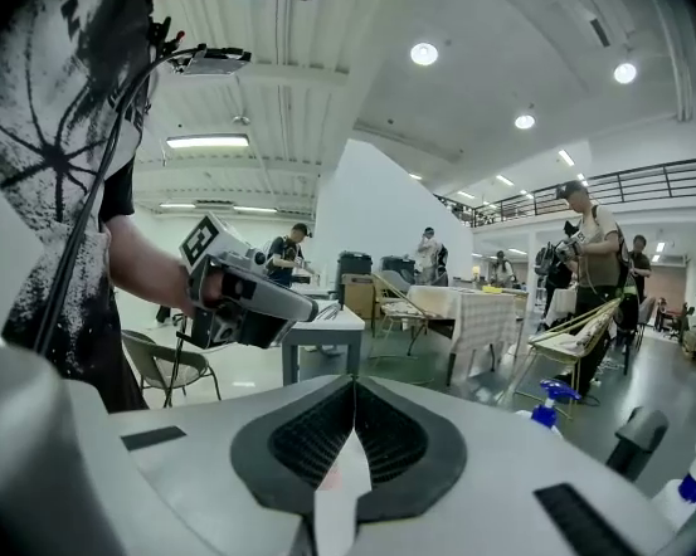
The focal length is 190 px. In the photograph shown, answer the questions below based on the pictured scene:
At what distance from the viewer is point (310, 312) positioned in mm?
178

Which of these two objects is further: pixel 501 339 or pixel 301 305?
pixel 501 339

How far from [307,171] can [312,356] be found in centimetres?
282.3

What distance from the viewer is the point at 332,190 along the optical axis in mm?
2860

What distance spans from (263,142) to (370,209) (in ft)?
6.274

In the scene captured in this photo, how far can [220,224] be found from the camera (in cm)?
19.3

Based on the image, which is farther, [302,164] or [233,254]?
[302,164]

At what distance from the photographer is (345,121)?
1858 millimetres

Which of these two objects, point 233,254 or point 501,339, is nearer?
point 233,254

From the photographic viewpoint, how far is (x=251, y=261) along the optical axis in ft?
0.732

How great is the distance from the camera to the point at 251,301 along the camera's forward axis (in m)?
0.165

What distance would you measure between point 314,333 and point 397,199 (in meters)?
2.947

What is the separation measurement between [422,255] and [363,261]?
1226 mm

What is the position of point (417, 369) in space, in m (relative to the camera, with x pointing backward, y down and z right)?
(-1.449, 0.767, 0.579)

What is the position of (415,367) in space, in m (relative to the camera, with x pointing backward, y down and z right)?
(-1.470, 0.765, 0.575)

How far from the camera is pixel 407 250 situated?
3.241m

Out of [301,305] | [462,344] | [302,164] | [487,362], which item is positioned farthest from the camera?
[302,164]

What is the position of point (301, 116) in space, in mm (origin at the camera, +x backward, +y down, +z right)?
(-1816, -1869, -548)

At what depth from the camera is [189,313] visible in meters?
0.186

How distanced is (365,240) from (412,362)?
6.448 ft

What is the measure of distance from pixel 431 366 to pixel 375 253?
6.415 feet

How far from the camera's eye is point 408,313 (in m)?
1.167

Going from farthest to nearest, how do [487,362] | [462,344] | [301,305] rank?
1. [487,362]
2. [462,344]
3. [301,305]
